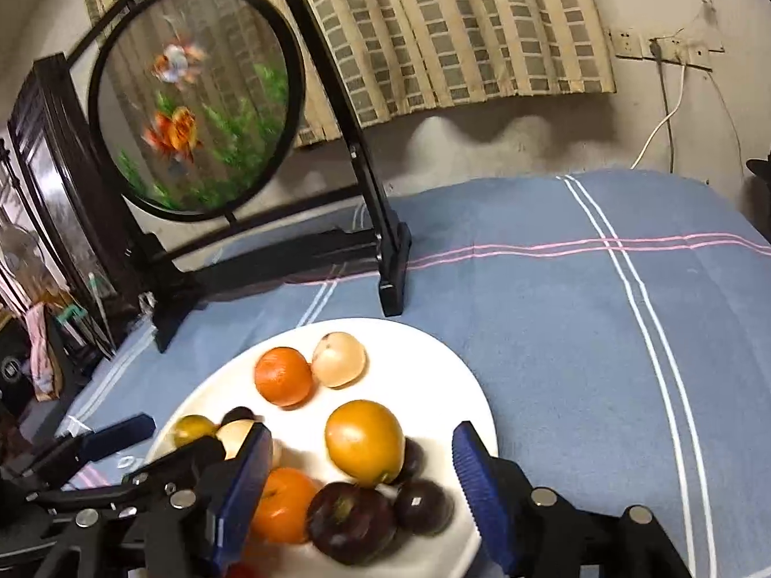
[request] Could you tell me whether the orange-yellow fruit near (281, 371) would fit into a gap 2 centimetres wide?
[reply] nope
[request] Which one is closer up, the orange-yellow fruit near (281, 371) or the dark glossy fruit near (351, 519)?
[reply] the dark glossy fruit
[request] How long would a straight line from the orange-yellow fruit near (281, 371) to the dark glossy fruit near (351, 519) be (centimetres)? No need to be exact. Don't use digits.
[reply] fourteen centimetres
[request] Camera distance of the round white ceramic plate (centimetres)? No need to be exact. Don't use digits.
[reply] twenty-three centimetres
